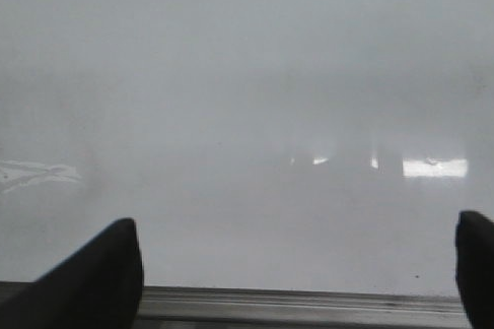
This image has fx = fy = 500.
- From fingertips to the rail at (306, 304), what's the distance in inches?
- 8.2 inches
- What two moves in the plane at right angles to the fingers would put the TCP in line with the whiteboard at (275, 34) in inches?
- 0.5 inches left, 0.3 inches up
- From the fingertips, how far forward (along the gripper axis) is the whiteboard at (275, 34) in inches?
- 8.4 inches
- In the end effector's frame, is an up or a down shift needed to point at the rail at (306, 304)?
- down
